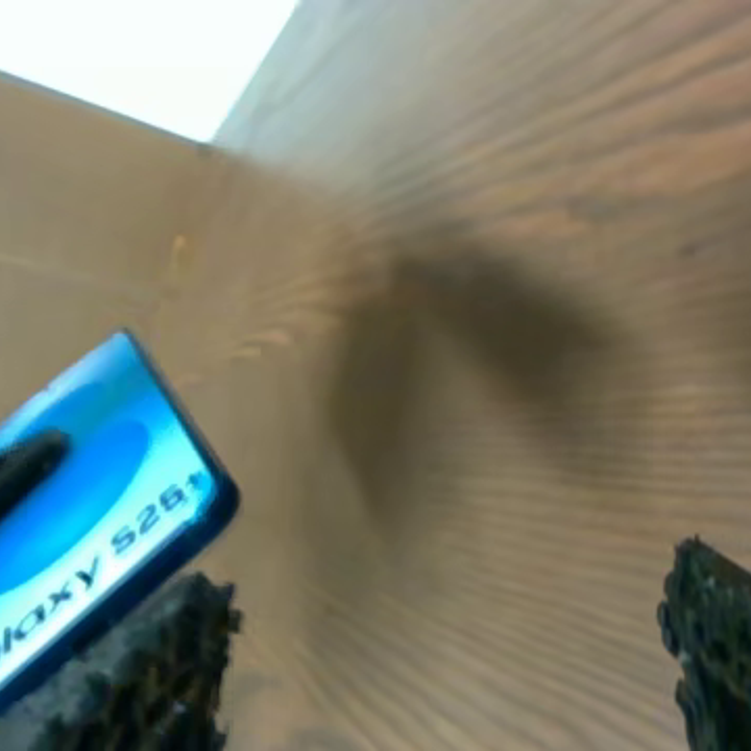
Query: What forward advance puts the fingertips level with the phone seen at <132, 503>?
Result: approximately 2.0 in
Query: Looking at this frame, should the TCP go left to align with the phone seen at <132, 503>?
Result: yes
